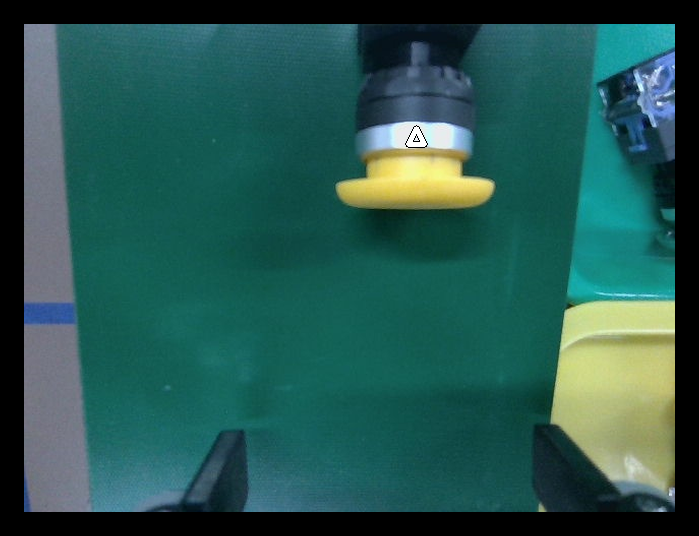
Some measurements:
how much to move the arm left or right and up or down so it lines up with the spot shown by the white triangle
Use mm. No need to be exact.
Right: 4 mm / up: 94 mm.
